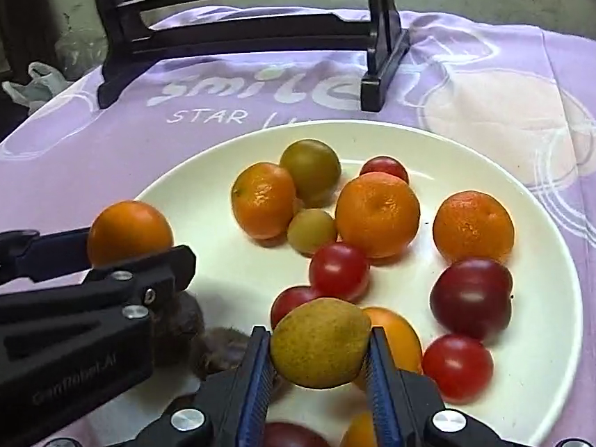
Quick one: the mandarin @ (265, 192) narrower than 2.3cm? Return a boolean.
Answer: false
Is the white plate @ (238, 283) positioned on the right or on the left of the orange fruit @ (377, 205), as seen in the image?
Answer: left
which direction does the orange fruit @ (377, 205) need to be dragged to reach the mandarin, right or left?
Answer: left
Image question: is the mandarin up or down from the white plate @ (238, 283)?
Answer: up
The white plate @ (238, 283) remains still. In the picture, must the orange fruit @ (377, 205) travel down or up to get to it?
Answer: down
